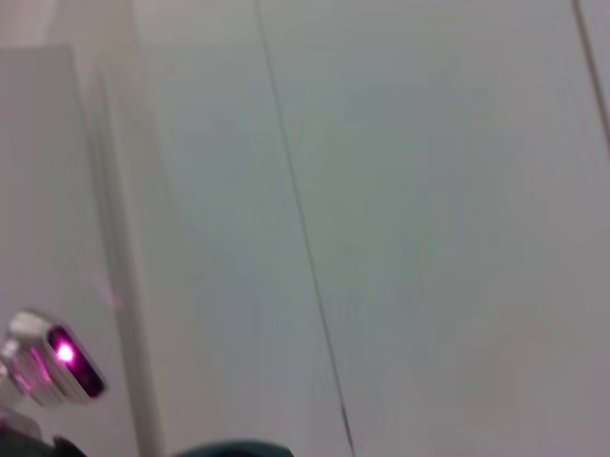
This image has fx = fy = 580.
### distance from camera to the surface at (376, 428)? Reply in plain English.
Around 25.0 inches.

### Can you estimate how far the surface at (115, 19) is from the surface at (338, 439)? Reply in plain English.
Roughly 39.7 inches.

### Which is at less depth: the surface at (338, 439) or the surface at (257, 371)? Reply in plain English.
The surface at (338, 439) sits closer.

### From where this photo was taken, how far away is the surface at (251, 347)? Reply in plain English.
The depth is 34.1 inches.

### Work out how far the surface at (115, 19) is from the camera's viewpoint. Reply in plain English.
Roughly 49.5 inches from the viewpoint.

